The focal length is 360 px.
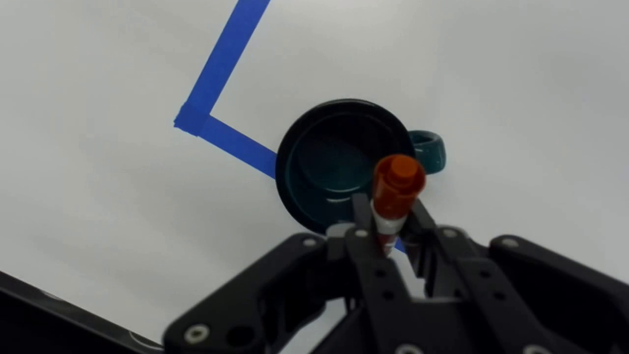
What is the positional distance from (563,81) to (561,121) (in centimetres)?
3.7

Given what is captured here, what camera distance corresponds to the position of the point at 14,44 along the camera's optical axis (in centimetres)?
33.3

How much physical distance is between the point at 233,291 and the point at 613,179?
0.408 m

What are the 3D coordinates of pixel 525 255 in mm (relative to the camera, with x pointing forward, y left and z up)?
(113, -65, -24)

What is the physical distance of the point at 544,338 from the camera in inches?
2.87

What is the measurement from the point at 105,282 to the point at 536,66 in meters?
0.491

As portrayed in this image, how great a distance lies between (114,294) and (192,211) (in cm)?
13.9

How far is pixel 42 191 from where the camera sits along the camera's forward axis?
0.372 metres

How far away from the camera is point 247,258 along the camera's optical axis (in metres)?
0.388

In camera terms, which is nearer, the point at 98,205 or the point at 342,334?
the point at 342,334

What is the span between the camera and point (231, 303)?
0.092 meters

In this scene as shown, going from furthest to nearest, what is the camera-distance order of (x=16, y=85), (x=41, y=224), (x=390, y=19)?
(x=41, y=224) > (x=16, y=85) > (x=390, y=19)

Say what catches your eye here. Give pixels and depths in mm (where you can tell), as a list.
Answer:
- reddish-brown marker (392, 197): 131 mm
- mug (300, 192)

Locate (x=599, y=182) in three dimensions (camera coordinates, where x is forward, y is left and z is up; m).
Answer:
(0.357, -0.279, -0.004)

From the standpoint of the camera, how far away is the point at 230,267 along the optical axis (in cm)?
39.1

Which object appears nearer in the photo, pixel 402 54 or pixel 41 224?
pixel 402 54

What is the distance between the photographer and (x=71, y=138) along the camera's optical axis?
356 millimetres

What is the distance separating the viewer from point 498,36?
0.323 meters
